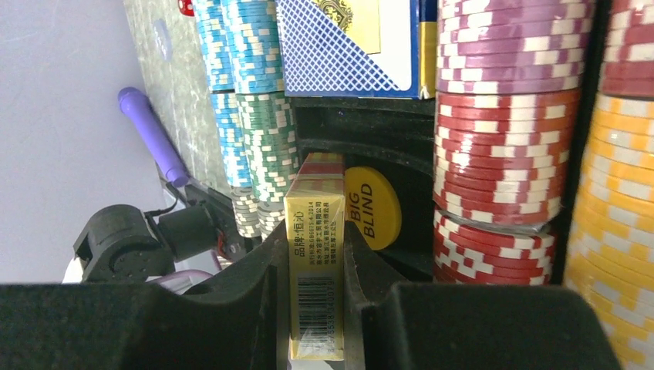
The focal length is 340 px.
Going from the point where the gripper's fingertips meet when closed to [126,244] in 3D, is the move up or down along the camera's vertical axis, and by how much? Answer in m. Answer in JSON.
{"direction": "down", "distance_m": 0.046}

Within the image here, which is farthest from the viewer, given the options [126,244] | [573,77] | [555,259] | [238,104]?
[126,244]

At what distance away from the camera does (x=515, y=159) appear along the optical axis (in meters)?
0.090

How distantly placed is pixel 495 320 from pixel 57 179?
0.722 metres

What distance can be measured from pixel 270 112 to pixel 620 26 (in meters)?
0.159

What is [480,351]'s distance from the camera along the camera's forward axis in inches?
1.16

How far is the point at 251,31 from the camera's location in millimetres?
181

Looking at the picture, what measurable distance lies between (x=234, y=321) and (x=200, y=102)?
379mm

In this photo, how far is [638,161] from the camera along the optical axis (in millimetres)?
69

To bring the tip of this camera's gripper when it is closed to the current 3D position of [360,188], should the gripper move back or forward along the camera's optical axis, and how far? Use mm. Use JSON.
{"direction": "forward", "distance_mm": 42}

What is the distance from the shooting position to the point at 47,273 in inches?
23.00

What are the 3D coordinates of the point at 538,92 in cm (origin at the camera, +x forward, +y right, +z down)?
(8.4, 5.2, -2.3)

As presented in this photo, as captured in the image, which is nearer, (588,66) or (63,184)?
(588,66)

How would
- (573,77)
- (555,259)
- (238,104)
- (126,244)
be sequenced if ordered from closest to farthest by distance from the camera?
(573,77) < (555,259) < (238,104) < (126,244)

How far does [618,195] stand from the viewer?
2.90 inches

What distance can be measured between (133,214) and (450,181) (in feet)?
1.260

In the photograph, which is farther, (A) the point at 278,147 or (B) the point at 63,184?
(B) the point at 63,184

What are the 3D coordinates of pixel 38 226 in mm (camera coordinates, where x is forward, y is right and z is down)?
(564, -501, 73)

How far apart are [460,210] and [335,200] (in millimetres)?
39

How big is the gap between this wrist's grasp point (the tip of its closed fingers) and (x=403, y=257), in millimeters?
63

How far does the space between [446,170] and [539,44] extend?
4.1 centimetres

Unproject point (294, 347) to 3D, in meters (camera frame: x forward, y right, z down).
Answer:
(0.122, -0.014, 0.060)

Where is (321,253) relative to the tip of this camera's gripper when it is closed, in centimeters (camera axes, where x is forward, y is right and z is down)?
(-3.4, 0.2, 0.5)

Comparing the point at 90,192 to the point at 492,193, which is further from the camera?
the point at 90,192

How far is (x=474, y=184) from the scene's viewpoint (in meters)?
0.098

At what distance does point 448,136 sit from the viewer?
101 mm

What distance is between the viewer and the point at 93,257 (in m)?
0.344
